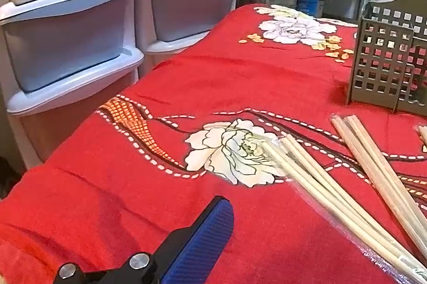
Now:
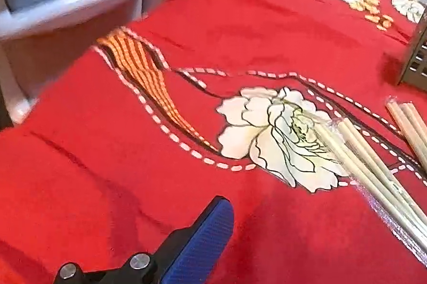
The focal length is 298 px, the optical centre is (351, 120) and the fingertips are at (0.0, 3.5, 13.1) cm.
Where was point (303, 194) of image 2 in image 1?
[242, 189]
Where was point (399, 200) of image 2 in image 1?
[329, 190]
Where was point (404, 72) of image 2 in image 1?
[350, 92]
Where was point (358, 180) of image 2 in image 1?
[292, 177]
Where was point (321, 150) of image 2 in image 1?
[265, 160]
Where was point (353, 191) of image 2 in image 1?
[286, 185]
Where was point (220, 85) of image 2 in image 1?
[189, 124]
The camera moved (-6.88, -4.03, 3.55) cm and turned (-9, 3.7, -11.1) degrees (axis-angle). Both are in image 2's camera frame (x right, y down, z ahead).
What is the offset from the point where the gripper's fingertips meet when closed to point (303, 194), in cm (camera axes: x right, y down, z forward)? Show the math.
Same point in image 1: (242, 189)
Lens distortion: too large to triangulate
Estimated depth ≈ 16.3 cm
Right of the camera ≈ -2.7 cm
Down from the camera ≈ 4.2 cm
From the fingertips = (right, down, depth) - fingertips = (-2.7, 4.2, 16.3) - (0.0, 3.5, 13.1) = (-2.7, 0.7, 3.2) cm
Would the fingertips close on that exact spot? no
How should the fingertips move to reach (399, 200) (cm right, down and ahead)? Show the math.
Same point in image 1: (329, 190)
Lens distortion: small
Corrected for the turn = (329, 190) rotated by (9, -3.7, 11.1) degrees = (302, 135)
Shift in x = 302 - 399 = -97 px
Pixels from centre = 302 - 351 = -49 px
Depth = (focal length * move right - pixels from centre * move ahead) / shift = (298 * (-6.88) - (-49) * 3.55) / (-97) = (-2050.24 - (-173.95)) / (-97) = -1876.29 / (-97) = 19.3 cm
Right of the camera ≈ 3.3 cm
Down from the camera ≈ 5.4 cm
From the fingertips = (right, down, depth) - fingertips = (3.3, 5.4, 19.3) - (0.0, 3.5, 13.1) = (3.3, 1.9, 6.2) cm
Would the fingertips close on that exact spot? no
